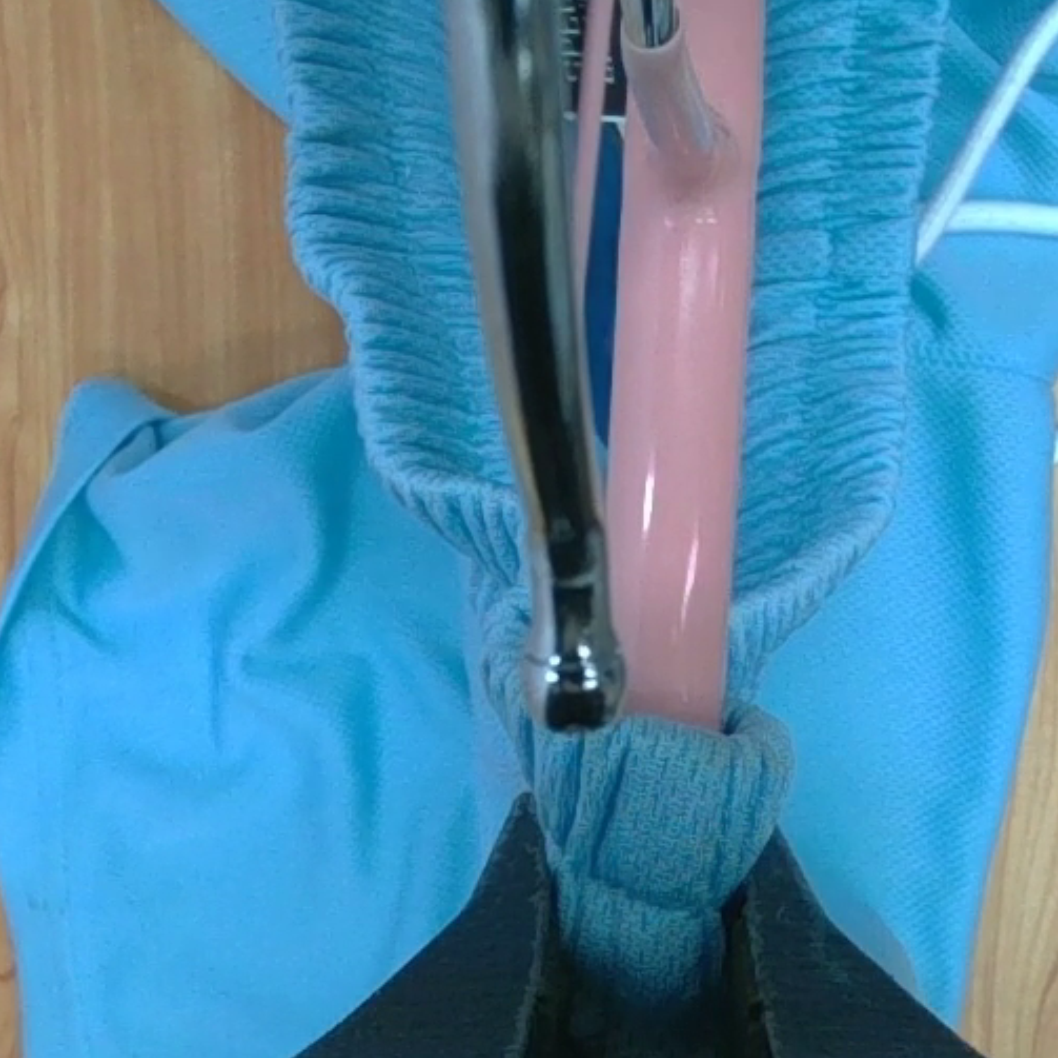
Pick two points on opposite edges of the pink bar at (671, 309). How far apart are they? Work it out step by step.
Real span ≈ 1.1 cm
Opposite edges: (619, 307), (747, 312)
Span in pixels = √((747 − 619)² + (312 − 307)²) = 128 px
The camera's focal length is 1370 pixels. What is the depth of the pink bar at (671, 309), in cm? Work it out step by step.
Distance from the camera = focal length × real span ÷ span in pixels = 1370 × 1.1 ÷ 128 = 11.8 cm
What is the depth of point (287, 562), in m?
0.332
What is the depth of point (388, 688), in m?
0.344
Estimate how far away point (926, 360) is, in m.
0.293
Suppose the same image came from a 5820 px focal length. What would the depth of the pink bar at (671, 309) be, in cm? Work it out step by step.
Distance from the camera = focal length × real span ÷ span in pixels = 5820 × 1.1 ÷ 128 = 50.0 cm
